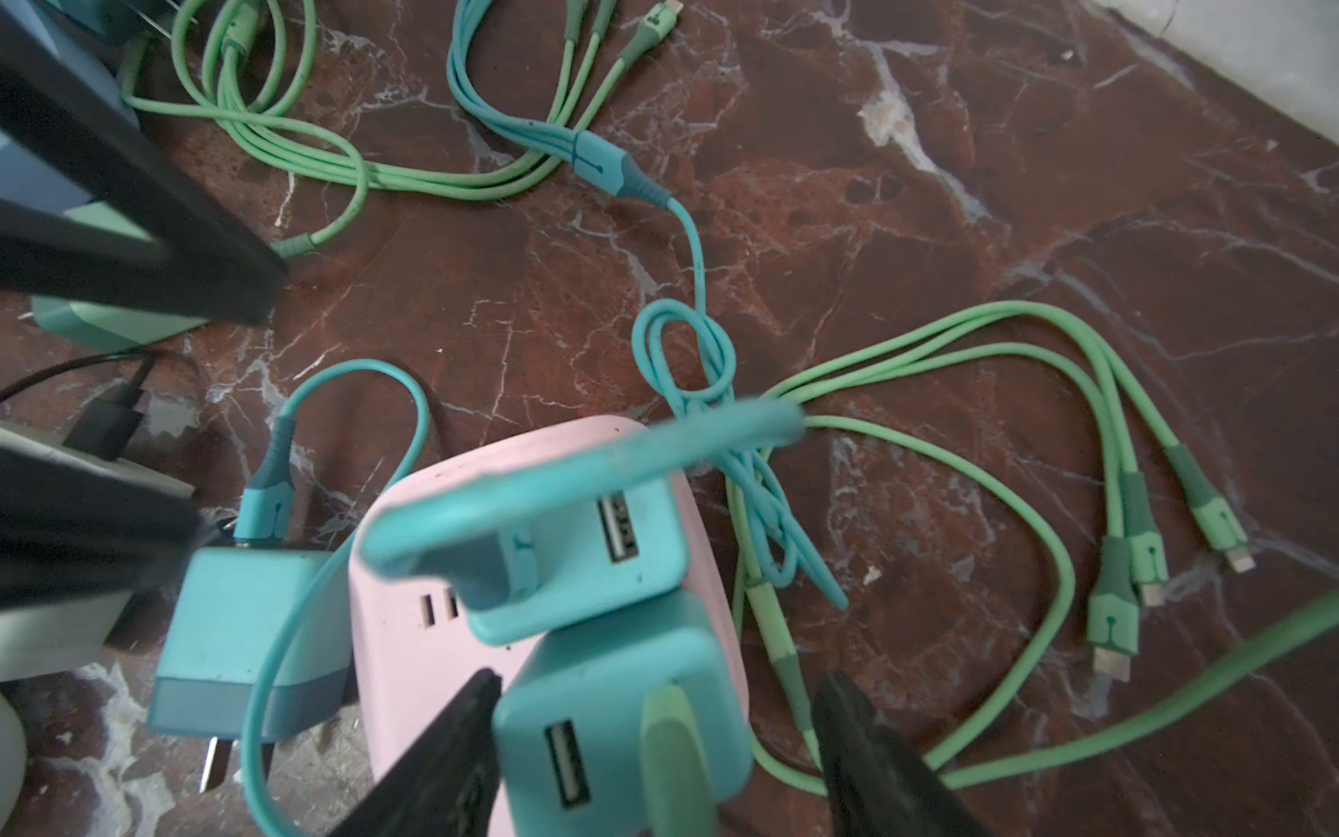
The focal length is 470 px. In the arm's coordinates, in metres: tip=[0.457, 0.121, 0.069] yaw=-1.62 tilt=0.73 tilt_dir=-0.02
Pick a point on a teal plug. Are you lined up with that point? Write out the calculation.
Teal plug: at (623, 725)
Going straight down, the gripper lands at: (647, 690)
Error right in the image ≈ -0.004 m
Error up in the image ≈ 0.000 m
Image right, in the arm's axes = (cos(yaw), sin(yaw)) = (cos(-1.62), sin(-1.62)) = (-0.049, -0.999)
Image up, in the arm's axes = (-sin(yaw), cos(yaw)) = (0.999, -0.049)
Move = error right × image right + error up × image up = -0.004 × (-0.049, -0.999) + 0.000 × (0.999, -0.049) = (0.000, 0.004) m
Target = tip + move = (0.457, 0.121) + (0.000, 0.004) = (0.457, 0.125) m
Distance to move = √(0.000² + 0.004²) = 0.004 m
Lined up (within 0.02 m)? 0.004 < 0.02, so yes
